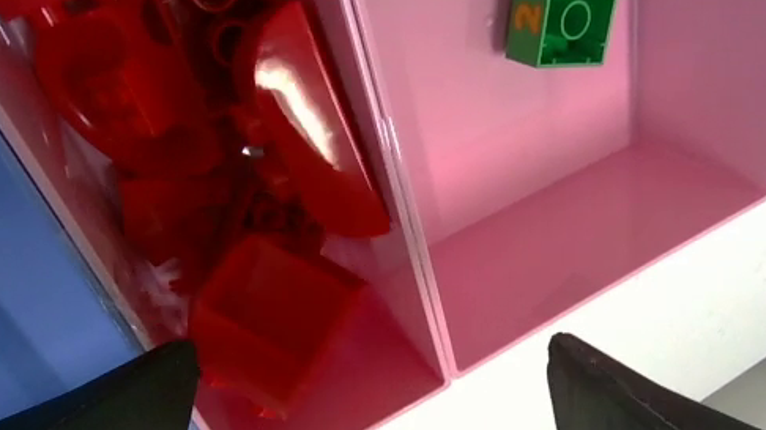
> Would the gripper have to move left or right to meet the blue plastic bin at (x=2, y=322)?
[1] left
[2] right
1
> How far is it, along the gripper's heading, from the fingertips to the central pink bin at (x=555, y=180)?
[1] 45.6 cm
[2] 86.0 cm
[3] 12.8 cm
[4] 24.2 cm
3
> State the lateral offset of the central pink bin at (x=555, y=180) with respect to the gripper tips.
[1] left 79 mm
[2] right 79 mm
2
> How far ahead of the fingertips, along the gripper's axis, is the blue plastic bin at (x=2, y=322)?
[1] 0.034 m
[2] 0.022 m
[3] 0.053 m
1
